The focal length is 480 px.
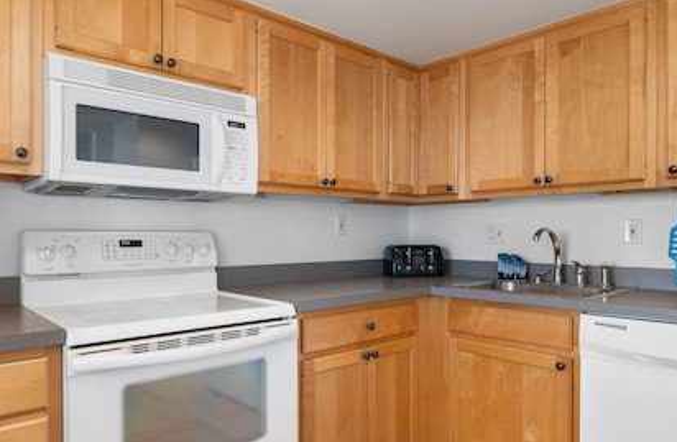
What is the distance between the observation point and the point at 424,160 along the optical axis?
2781 millimetres

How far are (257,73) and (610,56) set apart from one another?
1.49 metres

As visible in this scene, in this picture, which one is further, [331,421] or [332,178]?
[332,178]

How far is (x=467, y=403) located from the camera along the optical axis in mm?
2274

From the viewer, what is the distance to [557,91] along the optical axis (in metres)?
2.32

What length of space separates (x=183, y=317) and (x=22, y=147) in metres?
0.75

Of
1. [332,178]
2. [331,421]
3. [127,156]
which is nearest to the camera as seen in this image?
[127,156]

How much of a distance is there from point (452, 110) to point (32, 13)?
2005mm

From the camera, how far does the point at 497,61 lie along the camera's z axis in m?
2.52

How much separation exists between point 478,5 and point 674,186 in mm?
1066

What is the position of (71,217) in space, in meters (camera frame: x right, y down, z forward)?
(-1.06, -0.01, 1.79)

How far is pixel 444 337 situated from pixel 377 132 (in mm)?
1088

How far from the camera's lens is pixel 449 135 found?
8.85ft

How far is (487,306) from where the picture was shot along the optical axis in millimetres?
2199

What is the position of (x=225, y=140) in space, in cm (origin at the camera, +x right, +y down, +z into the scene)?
(-45, -32, 187)

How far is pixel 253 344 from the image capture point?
5.17 ft

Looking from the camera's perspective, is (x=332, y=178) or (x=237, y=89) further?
(x=332, y=178)

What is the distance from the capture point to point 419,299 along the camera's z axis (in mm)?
2364

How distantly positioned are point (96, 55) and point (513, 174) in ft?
6.32

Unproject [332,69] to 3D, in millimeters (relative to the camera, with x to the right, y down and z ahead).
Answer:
(-38, -723, 2333)

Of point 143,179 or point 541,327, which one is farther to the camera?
point 541,327

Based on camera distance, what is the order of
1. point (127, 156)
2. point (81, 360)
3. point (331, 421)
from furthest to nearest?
1. point (331, 421)
2. point (127, 156)
3. point (81, 360)

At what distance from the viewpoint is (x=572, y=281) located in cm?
252
